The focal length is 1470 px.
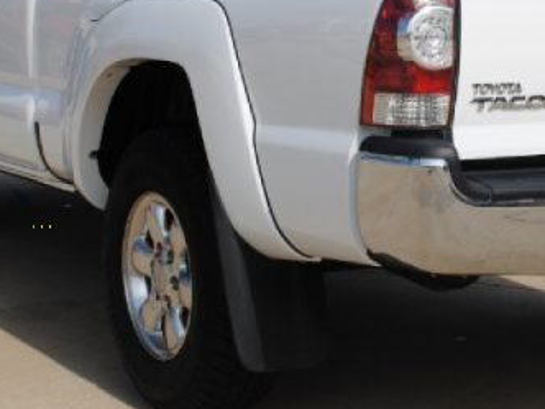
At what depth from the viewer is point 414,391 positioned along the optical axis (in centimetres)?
510

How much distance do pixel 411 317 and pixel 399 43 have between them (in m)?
2.57

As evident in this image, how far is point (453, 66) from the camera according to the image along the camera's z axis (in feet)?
12.2

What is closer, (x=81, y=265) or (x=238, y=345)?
(x=238, y=345)

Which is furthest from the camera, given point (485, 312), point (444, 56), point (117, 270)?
point (485, 312)

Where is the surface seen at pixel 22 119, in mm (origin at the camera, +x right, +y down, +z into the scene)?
(-945, -324, 5633)

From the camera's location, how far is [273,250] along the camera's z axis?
13.8ft

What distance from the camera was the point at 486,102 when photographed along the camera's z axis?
12.4 feet

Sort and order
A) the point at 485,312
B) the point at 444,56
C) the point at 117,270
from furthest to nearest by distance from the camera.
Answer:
the point at 485,312 → the point at 117,270 → the point at 444,56

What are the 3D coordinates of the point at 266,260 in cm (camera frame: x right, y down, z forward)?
(-2, 16, 435)

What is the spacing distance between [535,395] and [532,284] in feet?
5.37

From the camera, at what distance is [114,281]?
4997 mm

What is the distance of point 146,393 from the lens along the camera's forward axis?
4.80 metres

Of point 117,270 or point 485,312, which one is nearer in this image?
point 117,270

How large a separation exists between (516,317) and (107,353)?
1.69m

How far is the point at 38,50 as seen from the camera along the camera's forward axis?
17.9 ft

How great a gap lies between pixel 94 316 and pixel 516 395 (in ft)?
6.29

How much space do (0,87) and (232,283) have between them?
192cm

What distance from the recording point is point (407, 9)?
12.1ft

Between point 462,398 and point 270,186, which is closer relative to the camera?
point 270,186

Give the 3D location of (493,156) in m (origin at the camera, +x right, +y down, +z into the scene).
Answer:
(0.57, -0.12, 3.81)

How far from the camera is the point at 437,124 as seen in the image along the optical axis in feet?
12.3

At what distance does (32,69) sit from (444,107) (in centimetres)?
227
